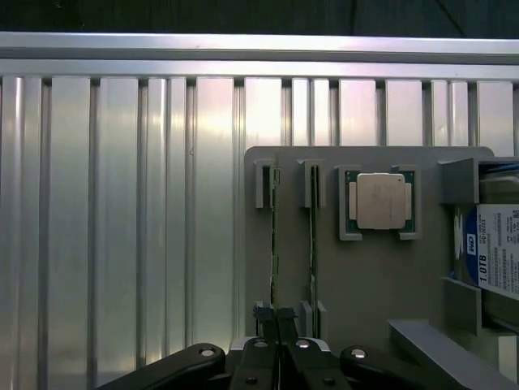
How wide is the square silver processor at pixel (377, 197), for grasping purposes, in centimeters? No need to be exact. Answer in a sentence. In reality, the square silver processor at pixel (377, 197) is 5 cm wide.
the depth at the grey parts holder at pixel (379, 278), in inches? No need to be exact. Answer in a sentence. From the viewpoint of this photo, the grey parts holder at pixel (379, 278) is 10 in away.
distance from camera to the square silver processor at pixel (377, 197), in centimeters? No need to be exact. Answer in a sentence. The square silver processor at pixel (377, 197) has a depth from the camera of 24 cm.
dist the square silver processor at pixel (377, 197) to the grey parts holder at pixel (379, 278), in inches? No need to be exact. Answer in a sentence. The actual distance between the square silver processor at pixel (377, 197) and the grey parts holder at pixel (379, 278) is close to 3 in.
